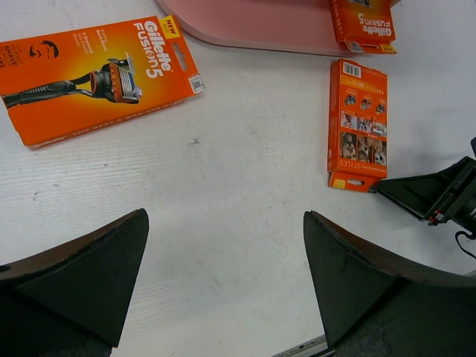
1. How far in front of the tool tip does the orange pack at (71, 83) sit along the gripper's pointing direction, ignoring sideways offset in cm? A rough figure will do.
18 cm
2. Please say whether the orange pack at (71, 83) lies to the right of the robot's hand. (Y/N)
N
